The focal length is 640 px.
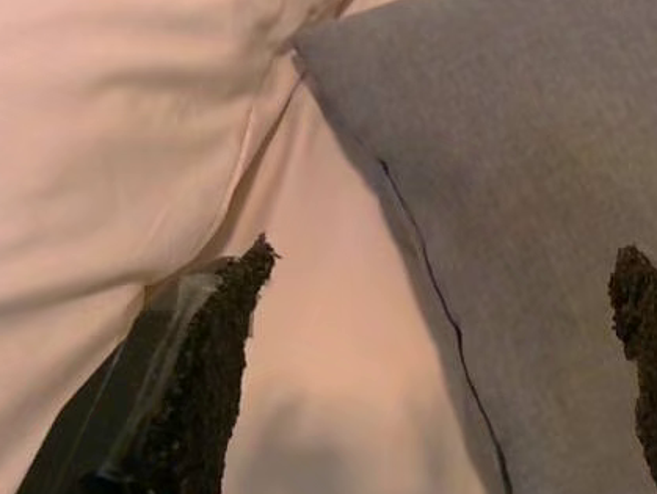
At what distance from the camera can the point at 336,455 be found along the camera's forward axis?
0.338m

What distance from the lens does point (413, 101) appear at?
0.334 m

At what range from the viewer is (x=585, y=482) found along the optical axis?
24.5cm

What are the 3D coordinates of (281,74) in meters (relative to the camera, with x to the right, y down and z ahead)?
(-0.030, -0.113, 0.414)

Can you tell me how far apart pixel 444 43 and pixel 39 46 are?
20.2 centimetres

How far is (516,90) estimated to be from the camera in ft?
0.980

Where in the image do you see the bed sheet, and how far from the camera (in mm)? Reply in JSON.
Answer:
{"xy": [347, 350], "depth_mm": 361}

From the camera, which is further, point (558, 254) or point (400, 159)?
point (400, 159)

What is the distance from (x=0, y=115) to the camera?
29.1 centimetres

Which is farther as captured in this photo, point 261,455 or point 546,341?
point 261,455

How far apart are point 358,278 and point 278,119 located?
11.9cm

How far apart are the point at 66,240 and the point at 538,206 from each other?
0.675ft

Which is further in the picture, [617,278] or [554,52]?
[554,52]

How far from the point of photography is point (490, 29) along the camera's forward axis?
323mm

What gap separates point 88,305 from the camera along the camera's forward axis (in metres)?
0.286

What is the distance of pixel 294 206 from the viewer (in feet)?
1.338

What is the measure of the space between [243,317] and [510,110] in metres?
0.228

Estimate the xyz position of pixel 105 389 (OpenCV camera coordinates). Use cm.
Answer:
(-2.6, 1.7, 7.9)
